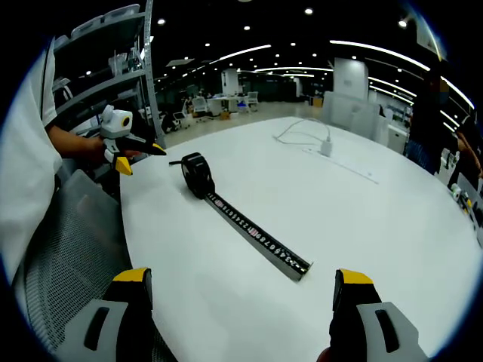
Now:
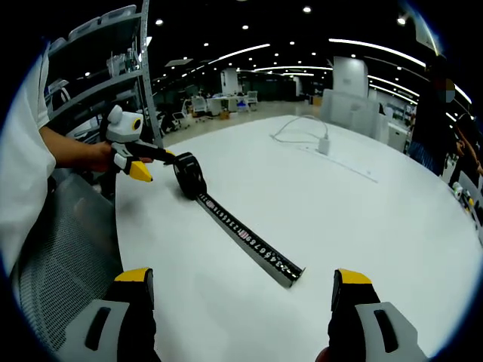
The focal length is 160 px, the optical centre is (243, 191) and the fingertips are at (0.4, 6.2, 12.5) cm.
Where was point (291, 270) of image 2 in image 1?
[300, 265]
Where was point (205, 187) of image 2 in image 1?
[213, 186]
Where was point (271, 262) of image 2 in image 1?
[281, 257]
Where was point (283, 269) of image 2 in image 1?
[292, 264]
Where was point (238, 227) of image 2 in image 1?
[247, 225]
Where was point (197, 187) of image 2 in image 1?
[205, 186]
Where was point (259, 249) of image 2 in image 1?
[269, 245]
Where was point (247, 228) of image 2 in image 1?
[256, 226]
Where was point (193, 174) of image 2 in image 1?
[203, 174]
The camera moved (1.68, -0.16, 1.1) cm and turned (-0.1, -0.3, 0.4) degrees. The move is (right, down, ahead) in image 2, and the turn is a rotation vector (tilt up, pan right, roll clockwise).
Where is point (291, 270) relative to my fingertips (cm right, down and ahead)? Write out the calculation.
Same point in image 1: (300, 265)
Lens distortion: too large to triangulate
Estimated depth ≈ 17.4 cm
Right of the camera ≈ 6.0 cm
Down from the camera ≈ 9.7 cm
Offset = (right, down, depth) - fingertips = (6.0, 9.7, 17.4) - (0.4, 6.2, 12.5) = (5.6, 3.5, 4.9) cm
Would closing now pinch that exact spot? no
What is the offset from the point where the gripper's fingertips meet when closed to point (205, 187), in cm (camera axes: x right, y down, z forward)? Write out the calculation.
Same point in image 1: (213, 186)
Lens distortion: small
Corrected for the turn = (213, 186) rotated by (0.1, 0.3, -0.4) degrees = (214, 186)
Disparity in x = 214 - 205 = 9 px, too small to triangulate
Estimated depth ≈ 32.0 cm
Right of the camera = (x - centre x) * depth / focal length = (205 - 243) * 32.0 / 160 = -7.6 cm
Down from the camera = (y - centre y) * depth / focal length = (187 - 191) * 32.0 / 160 = -0.8 cm
Offset = (right, down, depth) - fingertips = (-7.6, -0.8, 32.0) - (0.4, 6.2, 12.5) = (-8.0, -7.0, 19.5) cm
Would closing now pinch that exact spot? no
